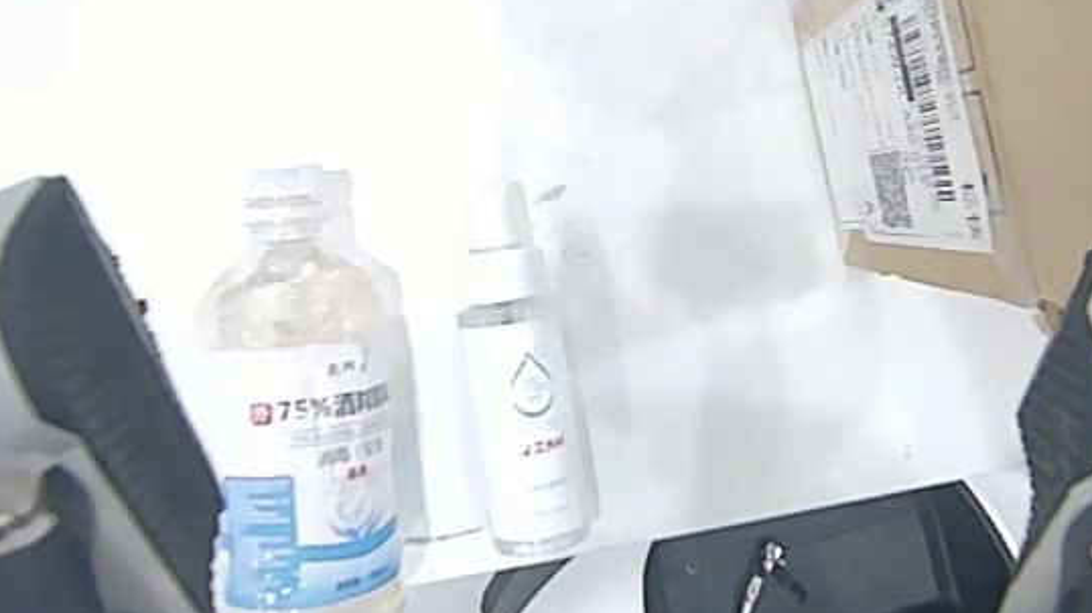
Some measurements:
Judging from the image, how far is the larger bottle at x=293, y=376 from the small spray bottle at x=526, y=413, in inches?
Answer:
approx. 3.3 in
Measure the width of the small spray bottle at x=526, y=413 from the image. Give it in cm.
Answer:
approx. 3.8 cm
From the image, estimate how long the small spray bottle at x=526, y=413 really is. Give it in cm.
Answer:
approx. 14.5 cm
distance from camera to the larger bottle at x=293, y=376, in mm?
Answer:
approx. 332 mm
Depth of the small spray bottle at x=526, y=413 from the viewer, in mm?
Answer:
approx. 359 mm
